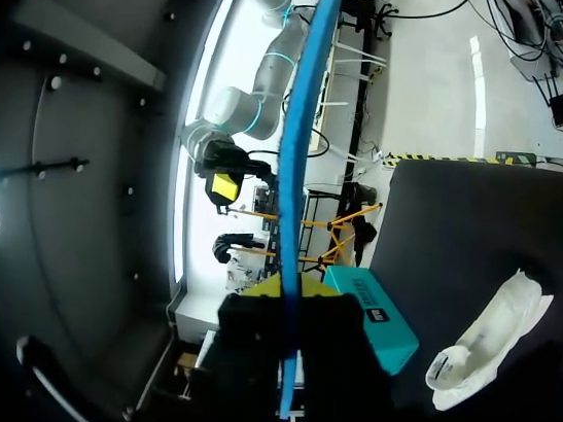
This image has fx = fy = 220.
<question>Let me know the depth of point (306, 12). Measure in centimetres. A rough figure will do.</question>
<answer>about 50 centimetres</answer>
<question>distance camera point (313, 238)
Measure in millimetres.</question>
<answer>about 3390 millimetres</answer>
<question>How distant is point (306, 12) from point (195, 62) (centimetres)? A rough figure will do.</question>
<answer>about 273 centimetres</answer>
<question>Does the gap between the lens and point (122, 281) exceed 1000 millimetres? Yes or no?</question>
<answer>yes</answer>
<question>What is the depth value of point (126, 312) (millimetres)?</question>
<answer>about 2433 millimetres</answer>
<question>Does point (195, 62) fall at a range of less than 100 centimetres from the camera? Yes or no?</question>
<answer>no</answer>
